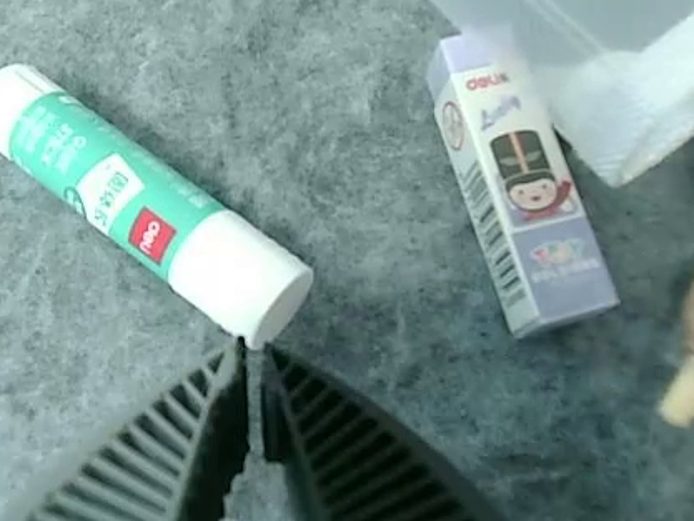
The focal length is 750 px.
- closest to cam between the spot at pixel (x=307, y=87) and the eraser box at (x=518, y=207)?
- The eraser box at (x=518, y=207).
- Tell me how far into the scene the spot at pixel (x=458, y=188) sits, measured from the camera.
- 178 millimetres from the camera.
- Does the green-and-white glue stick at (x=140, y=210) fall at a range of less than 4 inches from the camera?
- No
